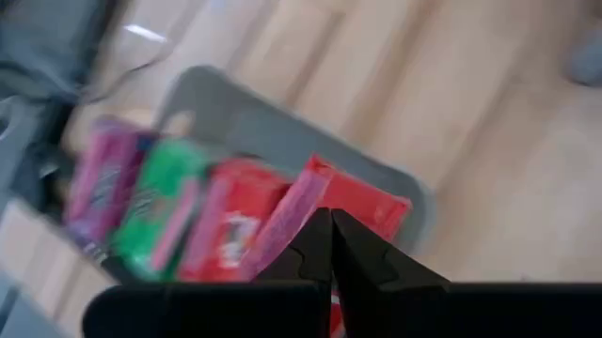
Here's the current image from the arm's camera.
### depth from camera for the spot at column 274, row 122
A rough figure will do. Don't use digits.
Twenty-eight centimetres

### Is the spot at column 364, row 53 further away from the camera than the spot at column 8, row 227? (yes/no)
No

### Which is nearest the camera out of the spot at column 421, row 124 and the spot at column 198, row 156?
The spot at column 198, row 156

### How far off is the spot at column 421, row 124 from the spot at column 8, row 227? A rough figure will do. Don't use digits.
Forty-nine centimetres

